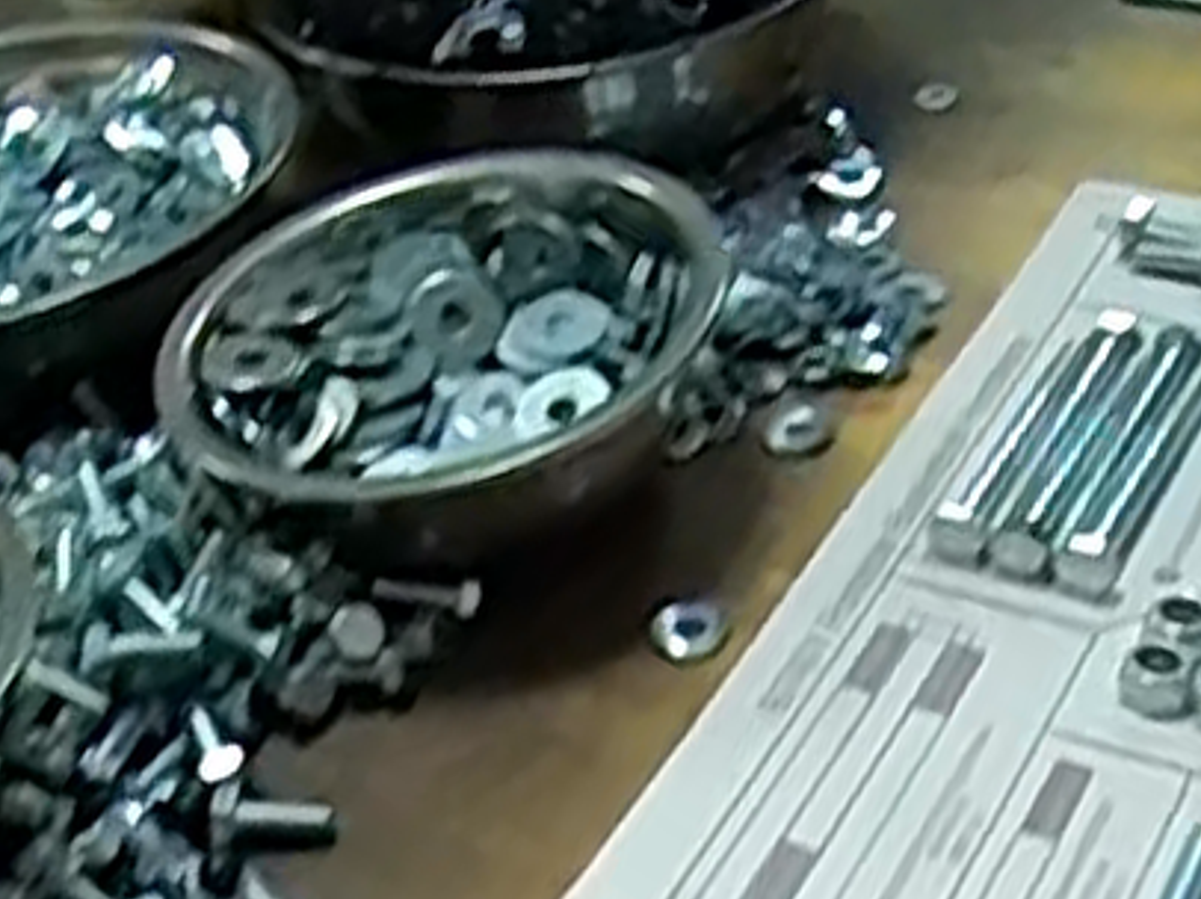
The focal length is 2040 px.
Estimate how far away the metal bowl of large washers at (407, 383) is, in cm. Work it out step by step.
Edges: (186, 463), (725, 238)
True size ≈ 18.4 cm
Apparent size = √((725 − 186)² + (463 − 238)²) = 584 px
Distance = focal length × true size / apparent size = 2040 × 18.4 / 584 = 64.3 cm
